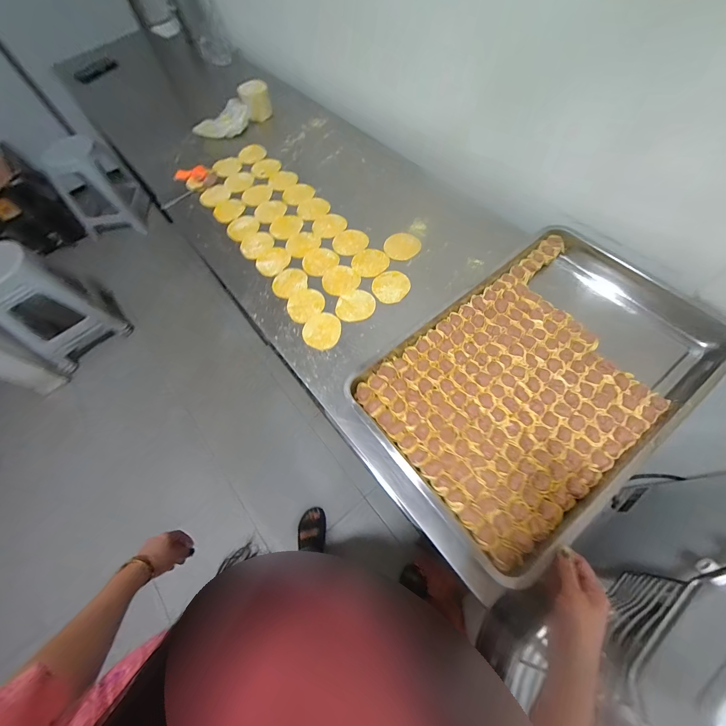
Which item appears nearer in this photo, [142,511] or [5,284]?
[5,284]

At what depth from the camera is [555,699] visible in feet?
1.11

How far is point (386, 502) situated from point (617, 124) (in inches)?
48.46

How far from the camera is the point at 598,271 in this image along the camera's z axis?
690 millimetres

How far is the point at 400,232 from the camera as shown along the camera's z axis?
77.4 centimetres

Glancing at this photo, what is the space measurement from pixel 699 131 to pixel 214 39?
1499 millimetres

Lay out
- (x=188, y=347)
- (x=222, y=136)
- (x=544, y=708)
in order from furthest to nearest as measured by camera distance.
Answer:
(x=188, y=347), (x=222, y=136), (x=544, y=708)

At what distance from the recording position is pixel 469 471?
19.79 inches

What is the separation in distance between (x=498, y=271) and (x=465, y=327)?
0.15m

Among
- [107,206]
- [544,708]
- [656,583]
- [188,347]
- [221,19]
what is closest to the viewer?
[544,708]

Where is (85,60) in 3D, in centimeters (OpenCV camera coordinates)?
(-93.2, -101.7, 108.6)

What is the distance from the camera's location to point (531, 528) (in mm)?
455

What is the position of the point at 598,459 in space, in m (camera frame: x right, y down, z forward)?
(0.359, 0.147, 0.491)

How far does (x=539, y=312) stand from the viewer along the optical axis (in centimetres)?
60.8

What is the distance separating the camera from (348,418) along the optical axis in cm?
60.4

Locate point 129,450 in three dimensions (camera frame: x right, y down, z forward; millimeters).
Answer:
(-1274, 478, 1761)

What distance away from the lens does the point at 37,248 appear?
5.732 feet

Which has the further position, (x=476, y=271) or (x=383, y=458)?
(x=476, y=271)

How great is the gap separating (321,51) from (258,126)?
0.959 feet

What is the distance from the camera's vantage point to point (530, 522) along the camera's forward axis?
0.46 meters

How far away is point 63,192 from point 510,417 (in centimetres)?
246.0

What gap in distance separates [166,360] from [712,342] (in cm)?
204.9

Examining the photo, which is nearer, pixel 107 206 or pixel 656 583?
pixel 656 583
